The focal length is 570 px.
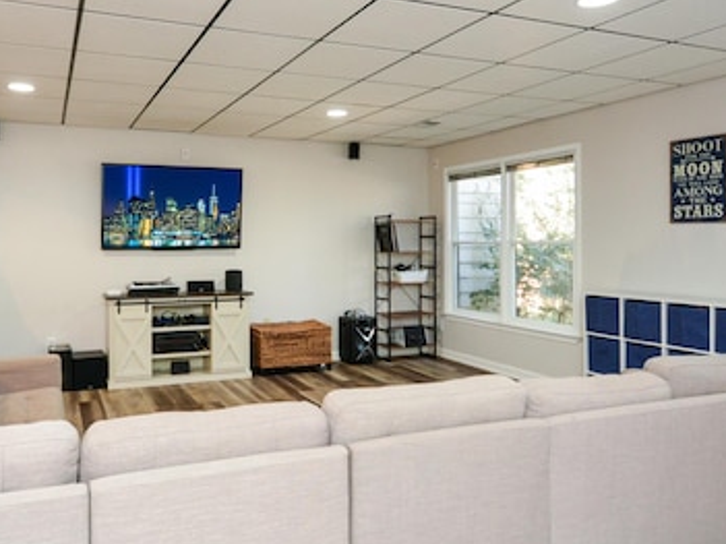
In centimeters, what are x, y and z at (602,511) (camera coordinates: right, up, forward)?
(78, -80, 216)

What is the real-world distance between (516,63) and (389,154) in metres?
3.20

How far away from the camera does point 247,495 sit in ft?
5.01

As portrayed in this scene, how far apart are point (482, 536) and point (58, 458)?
1280mm

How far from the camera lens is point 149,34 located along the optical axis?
2.89m

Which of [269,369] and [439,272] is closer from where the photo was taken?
[269,369]

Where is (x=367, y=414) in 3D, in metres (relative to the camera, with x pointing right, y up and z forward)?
(0.00, -0.43, 1.80)

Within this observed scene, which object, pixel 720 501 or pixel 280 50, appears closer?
pixel 720 501

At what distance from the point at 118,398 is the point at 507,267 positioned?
4049 millimetres

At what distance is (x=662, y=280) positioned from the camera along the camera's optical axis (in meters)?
4.92

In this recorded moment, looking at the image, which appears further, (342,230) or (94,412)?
(342,230)

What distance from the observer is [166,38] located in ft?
9.76

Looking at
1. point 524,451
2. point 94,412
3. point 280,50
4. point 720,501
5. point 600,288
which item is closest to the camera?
point 524,451

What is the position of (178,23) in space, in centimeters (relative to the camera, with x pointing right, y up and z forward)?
(-96, 129, 278)

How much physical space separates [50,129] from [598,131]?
4.98 meters

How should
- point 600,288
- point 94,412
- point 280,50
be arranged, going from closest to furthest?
point 280,50 → point 94,412 → point 600,288

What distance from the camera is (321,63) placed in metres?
3.60

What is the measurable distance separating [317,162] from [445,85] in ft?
8.07

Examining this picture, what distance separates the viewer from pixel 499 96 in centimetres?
470

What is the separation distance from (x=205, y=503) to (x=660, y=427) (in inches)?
64.8

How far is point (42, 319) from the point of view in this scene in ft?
16.7

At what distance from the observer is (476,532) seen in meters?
1.88

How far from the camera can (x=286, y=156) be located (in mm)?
6312
